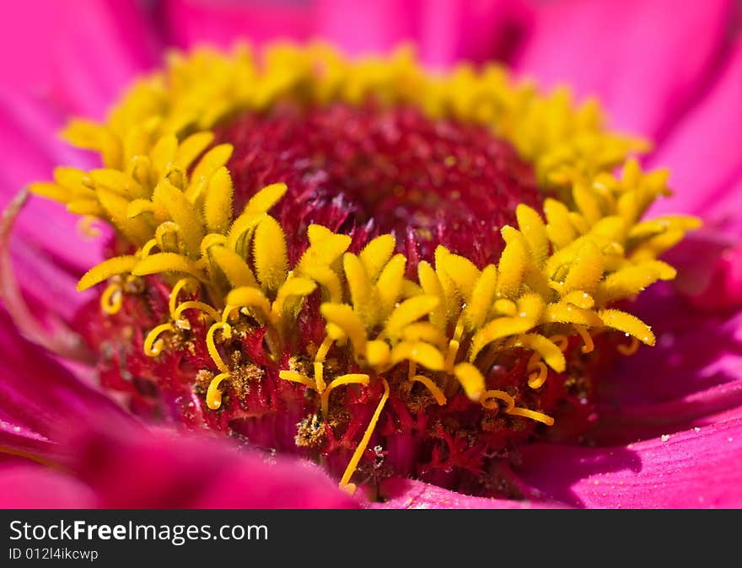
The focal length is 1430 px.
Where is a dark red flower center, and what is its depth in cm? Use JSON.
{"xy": [354, 204], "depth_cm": 6.4}
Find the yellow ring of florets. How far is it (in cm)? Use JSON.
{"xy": [375, 281], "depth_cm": 5.6}
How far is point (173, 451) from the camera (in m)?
0.045
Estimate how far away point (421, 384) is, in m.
0.056
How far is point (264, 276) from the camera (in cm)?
5.6
